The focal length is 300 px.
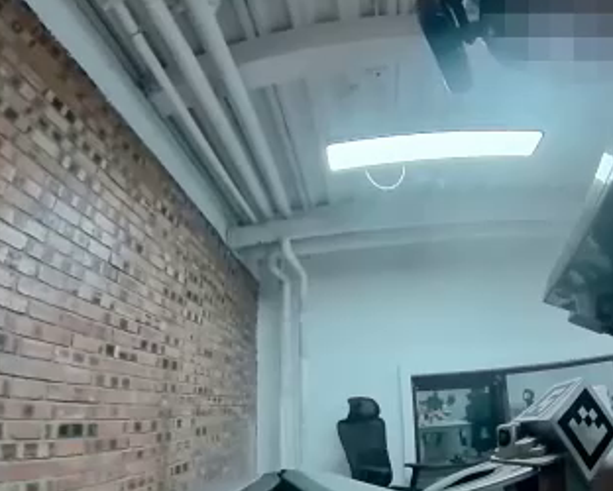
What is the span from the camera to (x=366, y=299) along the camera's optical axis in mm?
2933

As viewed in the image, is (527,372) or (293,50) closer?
(293,50)

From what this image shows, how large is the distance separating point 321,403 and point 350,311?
0.963 meters

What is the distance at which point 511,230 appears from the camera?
8.424 feet

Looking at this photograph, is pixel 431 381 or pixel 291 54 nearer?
pixel 291 54

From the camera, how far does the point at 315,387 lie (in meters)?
2.618

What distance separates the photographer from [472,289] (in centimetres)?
279.4

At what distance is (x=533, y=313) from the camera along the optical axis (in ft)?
8.438

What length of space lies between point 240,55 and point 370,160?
94.3cm

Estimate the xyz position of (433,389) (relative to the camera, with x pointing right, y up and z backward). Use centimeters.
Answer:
(123.1, -131.9, -247.4)

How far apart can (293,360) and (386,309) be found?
3.431ft

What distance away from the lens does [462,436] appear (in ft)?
7.283

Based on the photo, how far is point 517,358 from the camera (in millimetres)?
2417

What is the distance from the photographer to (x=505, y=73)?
1.662m

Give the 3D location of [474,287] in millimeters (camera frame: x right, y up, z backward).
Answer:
(1709, -371, -2800)

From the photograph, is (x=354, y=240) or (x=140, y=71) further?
(x=354, y=240)

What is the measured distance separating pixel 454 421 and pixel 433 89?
2.727 meters

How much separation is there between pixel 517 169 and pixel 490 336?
1.559m

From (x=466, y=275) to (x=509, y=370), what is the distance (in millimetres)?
1032

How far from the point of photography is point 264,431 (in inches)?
95.24

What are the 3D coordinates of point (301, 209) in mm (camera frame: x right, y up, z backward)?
(-44, 338, -2780)
